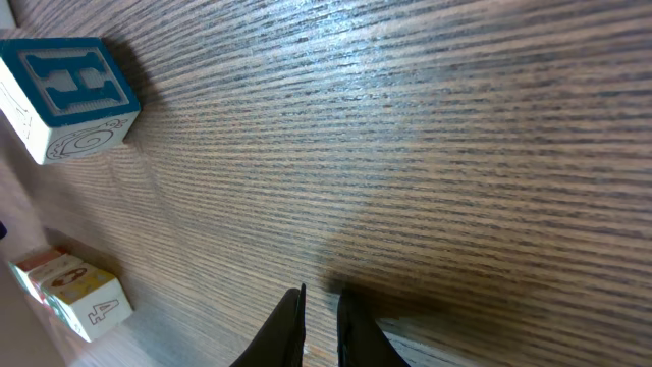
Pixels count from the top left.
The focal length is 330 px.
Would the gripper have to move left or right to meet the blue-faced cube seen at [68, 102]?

Left!

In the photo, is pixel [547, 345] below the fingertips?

Yes.

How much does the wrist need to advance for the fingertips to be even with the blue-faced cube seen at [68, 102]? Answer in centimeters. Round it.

3 centimeters along the approach axis.

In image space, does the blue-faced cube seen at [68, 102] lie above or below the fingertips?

The blue-faced cube seen at [68, 102] appears above the fingertips in the photo.

